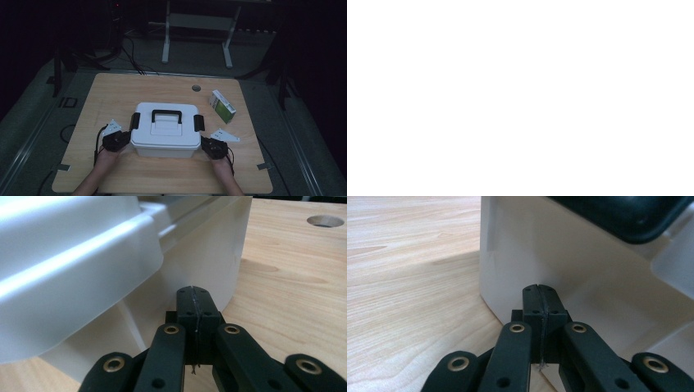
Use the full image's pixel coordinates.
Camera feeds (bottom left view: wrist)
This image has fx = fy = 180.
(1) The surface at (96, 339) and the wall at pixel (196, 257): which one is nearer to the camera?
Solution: The surface at (96, 339).
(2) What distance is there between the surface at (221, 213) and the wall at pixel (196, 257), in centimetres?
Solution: 3.1cm.
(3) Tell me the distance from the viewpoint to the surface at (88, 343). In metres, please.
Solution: 0.069m.
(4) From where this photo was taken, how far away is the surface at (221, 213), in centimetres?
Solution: 10.3cm.
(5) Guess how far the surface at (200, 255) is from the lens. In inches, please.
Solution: 4.0in.
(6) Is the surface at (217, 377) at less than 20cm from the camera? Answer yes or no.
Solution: Yes.
